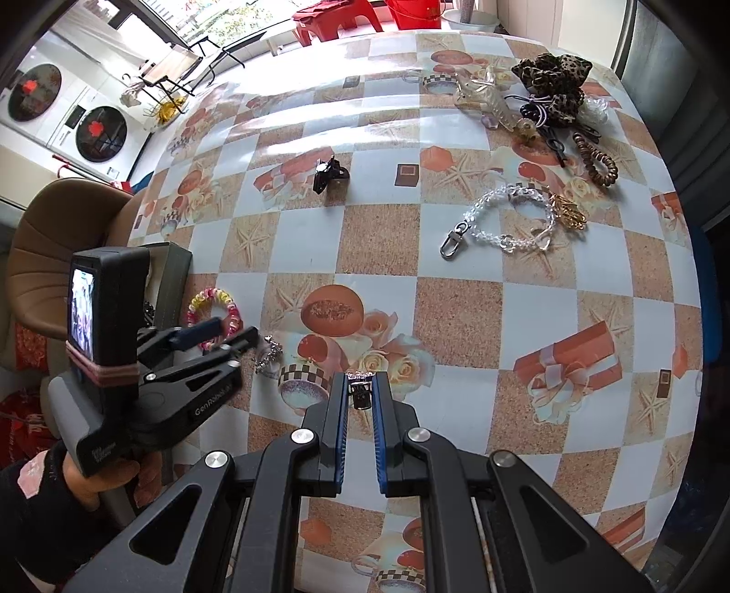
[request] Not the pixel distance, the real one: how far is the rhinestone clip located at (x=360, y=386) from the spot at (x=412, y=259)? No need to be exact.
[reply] 5 inches.
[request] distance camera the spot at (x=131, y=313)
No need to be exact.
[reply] 4 inches.
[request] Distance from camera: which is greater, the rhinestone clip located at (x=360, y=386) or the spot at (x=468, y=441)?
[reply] The spot at (x=468, y=441).
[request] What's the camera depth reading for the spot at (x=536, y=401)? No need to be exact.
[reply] 7 inches.
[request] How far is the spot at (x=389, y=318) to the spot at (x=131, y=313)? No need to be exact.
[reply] 7 inches.
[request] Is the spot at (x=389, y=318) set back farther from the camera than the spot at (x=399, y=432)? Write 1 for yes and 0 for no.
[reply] 1
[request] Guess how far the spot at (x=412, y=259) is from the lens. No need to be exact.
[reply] 8 inches.
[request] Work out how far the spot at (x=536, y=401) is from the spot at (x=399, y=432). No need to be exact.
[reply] 6 inches.
